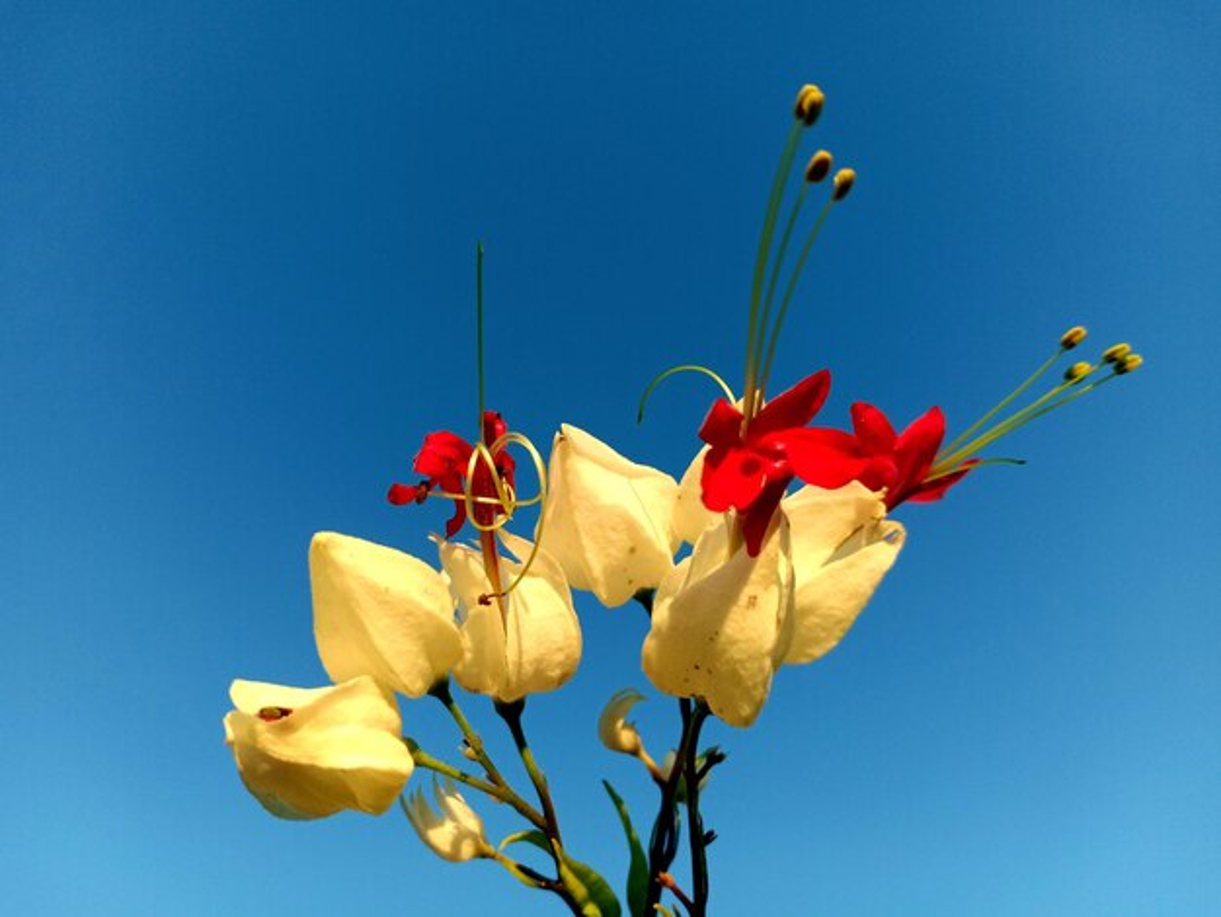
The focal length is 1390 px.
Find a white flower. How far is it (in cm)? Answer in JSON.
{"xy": [724, 623], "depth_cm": 14.2}
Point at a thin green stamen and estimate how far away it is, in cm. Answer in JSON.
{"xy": [763, 262], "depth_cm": 14.6}
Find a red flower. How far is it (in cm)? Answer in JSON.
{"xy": [771, 455], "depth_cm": 14.6}
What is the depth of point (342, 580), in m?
0.153
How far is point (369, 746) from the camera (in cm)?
14.7
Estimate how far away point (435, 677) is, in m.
0.159
